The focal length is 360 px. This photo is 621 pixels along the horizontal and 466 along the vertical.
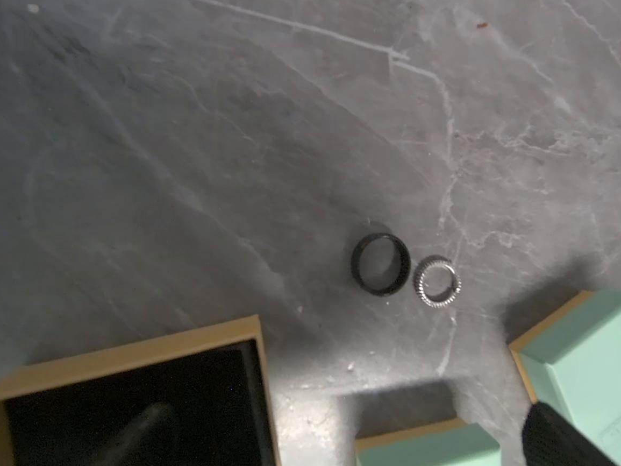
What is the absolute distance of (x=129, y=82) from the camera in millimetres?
130

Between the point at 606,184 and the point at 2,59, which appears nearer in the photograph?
the point at 2,59

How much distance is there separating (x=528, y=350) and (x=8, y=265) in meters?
0.187

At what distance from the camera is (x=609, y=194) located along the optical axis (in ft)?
0.523

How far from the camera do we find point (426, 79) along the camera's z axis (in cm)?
14.4

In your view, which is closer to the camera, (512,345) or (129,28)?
(129,28)

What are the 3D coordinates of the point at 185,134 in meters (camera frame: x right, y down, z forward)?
(-0.043, -0.033, 0.133)

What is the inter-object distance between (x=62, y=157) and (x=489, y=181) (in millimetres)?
160

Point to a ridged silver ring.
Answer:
(439, 280)

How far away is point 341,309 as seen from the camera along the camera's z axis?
143mm

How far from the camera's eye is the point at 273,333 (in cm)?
14.0

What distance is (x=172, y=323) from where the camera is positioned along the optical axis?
13.6 centimetres

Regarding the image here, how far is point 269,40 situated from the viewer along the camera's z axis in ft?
0.445

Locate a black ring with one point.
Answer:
(379, 264)

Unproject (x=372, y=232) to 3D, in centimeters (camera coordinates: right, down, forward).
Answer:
(2.6, 0.0, 14.4)

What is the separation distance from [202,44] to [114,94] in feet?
0.110

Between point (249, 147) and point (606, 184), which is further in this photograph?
point (606, 184)

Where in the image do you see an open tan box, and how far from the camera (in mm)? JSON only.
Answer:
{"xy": [108, 355], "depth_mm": 126}

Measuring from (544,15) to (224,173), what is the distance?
15.8cm

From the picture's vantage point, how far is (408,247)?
146 millimetres
